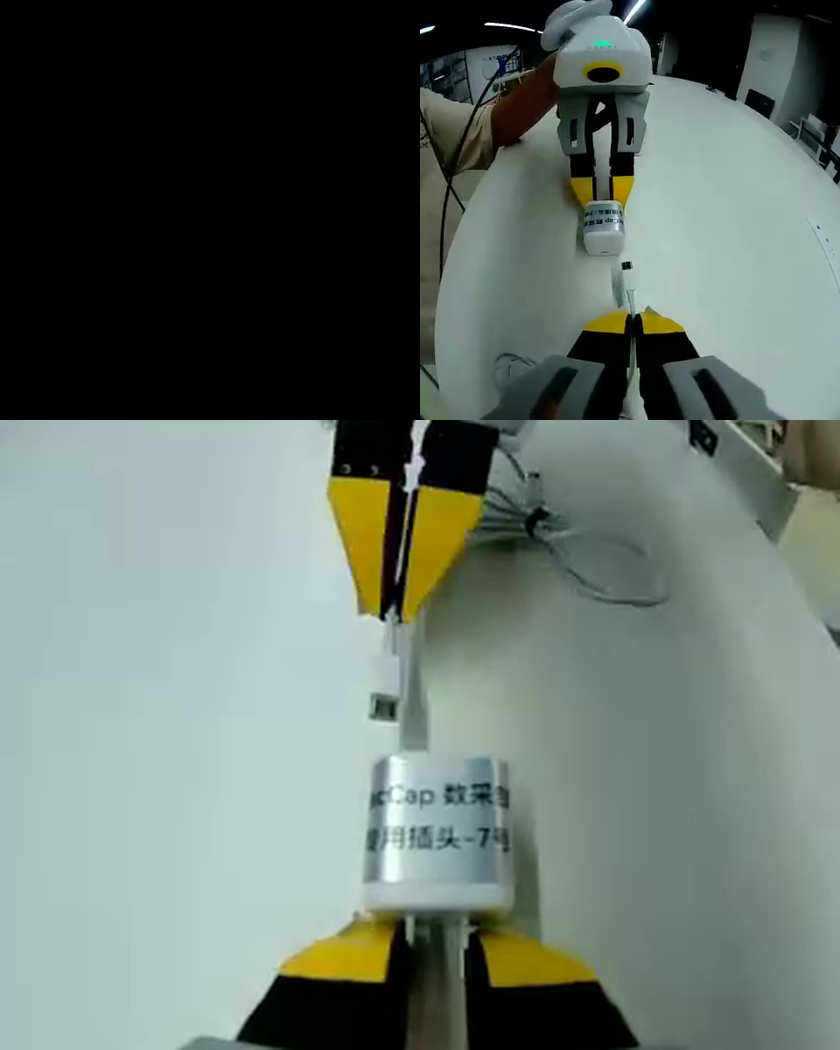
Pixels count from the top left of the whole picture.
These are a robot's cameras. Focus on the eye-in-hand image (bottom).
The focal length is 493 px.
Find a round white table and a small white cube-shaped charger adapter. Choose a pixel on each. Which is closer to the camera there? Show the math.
Round white table: at (40, 820), depth: about 14.3 cm
Small white cube-shaped charger adapter: at (435, 831), depth: about 10.6 cm
Depths: 10.6 < 14.3
Closer to the camera: small white cube-shaped charger adapter
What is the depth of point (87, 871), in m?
0.134
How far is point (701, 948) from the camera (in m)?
0.121
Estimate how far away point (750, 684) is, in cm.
18.0
